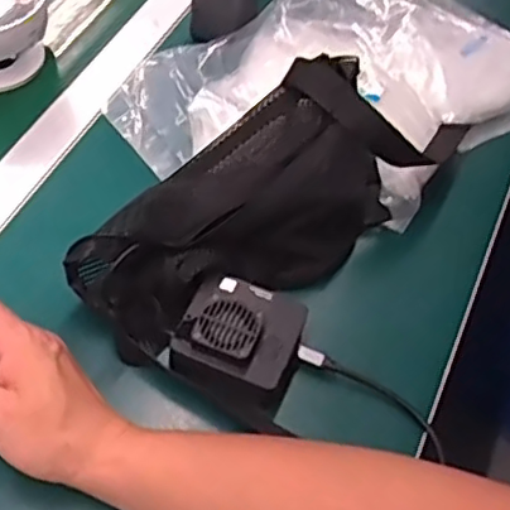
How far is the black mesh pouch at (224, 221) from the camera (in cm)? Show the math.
Edges: (77, 296), (358, 64)
Real span ≈ 26.5 cm
Apparent span = √((358 − 77)² + (296 − 64)²) = 364 px
Focal length ≈ 740 px
Depth = focal length × real span ÷ apparent span = 740 × 26.5 ÷ 364 = 53.9 cm
